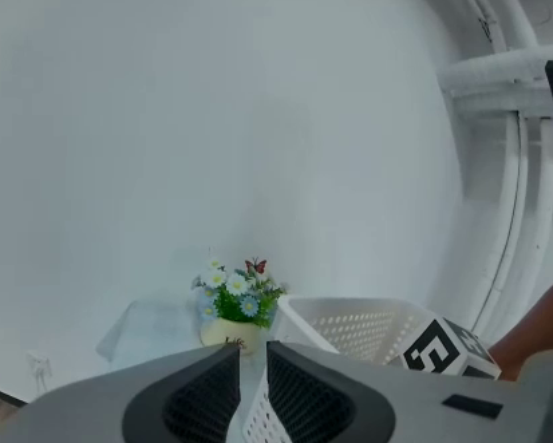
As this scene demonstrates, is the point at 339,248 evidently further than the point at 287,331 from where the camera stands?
Yes

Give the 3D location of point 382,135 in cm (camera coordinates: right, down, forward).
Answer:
(36.8, -30.0, 65.4)

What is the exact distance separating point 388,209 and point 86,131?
0.915m

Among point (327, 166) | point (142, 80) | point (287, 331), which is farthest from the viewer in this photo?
point (327, 166)

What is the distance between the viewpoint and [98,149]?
0.329m

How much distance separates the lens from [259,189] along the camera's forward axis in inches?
19.14

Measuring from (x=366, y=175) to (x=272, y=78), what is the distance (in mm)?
402

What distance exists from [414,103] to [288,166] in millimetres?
694

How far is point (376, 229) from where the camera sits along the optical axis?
685 mm

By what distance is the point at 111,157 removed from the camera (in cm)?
34.3

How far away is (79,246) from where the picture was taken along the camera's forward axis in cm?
32.6

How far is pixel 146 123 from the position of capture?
36.6cm

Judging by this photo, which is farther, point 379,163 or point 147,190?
point 379,163

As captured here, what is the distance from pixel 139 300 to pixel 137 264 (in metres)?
0.090

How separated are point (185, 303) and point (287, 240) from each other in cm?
30.6

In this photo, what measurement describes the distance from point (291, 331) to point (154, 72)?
55.3 centimetres

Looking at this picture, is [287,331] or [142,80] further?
[142,80]

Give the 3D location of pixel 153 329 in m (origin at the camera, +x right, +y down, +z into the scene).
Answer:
(-0.250, 0.220, 0.330)

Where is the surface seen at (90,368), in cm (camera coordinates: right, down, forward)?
(-49.4, 38.8, 31.8)

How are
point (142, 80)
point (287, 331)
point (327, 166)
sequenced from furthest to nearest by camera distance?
point (327, 166) > point (142, 80) > point (287, 331)

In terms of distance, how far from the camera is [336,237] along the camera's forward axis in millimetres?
608

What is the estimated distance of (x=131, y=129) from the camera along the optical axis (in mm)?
354

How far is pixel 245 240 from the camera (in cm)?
48.5
